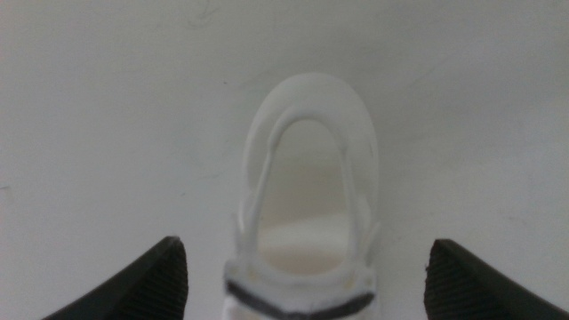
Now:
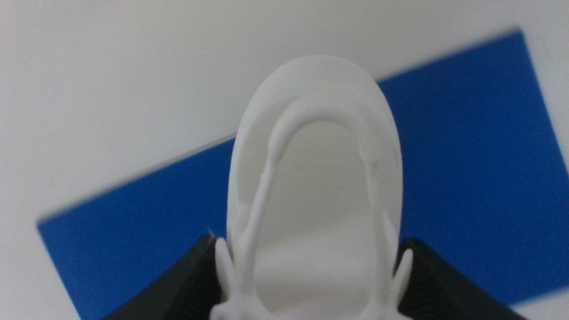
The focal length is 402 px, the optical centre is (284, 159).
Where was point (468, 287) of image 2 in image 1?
on the gripper
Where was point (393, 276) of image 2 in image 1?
on the gripper
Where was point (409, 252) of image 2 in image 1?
on the gripper
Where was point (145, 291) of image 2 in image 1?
on the gripper
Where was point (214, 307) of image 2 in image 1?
on the gripper
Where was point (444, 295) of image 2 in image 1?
on the gripper
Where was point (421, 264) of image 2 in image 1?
on the gripper
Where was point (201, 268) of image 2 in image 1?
on the gripper
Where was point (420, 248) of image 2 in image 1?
on the gripper
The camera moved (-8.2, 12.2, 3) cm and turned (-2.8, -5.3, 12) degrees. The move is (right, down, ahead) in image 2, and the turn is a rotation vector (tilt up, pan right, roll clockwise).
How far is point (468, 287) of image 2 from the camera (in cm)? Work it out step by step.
Same point in image 1: it moves with the camera, so can't triangulate
Depth by eye ≈ 8.8 cm
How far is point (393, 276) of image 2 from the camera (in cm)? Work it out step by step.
Same point in image 1: it moves with the camera, so can't triangulate
Depth by eye ≈ 11.9 cm
